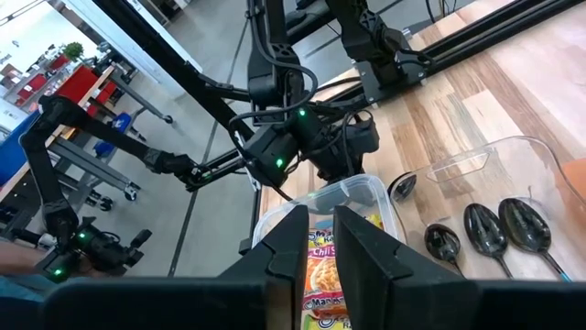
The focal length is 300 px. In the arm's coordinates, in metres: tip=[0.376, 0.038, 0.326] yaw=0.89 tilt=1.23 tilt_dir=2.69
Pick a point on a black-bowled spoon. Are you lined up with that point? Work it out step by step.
Black-bowled spoon: at (482, 224)
Going straight down, the gripper lands: below the image
Error right in the image ≈ 0.070 m
Error up in the image ≈ 0.149 m
Image right, in the arm's axes = (cos(yaw), sin(yaw)) = (cos(0.89), sin(0.89)) = (0.629, 0.777)
Image up, in the arm's axes = (-sin(yaw), cos(yaw)) = (-0.777, 0.629)
Move = error right · image right + error up · image up = 0.070 · (0.629, 0.777) + 0.149 · (-0.777, 0.629) = (-0.072, 0.148) m
New position = tip + move = (0.376, 0.038) + (-0.072, 0.148) = (0.304, 0.186) m
Length of the move = √((-0.072)² + 0.148²) = 0.165 m
Lined up (within 0.02 m)? 0.165 ≥ 0.02, so no
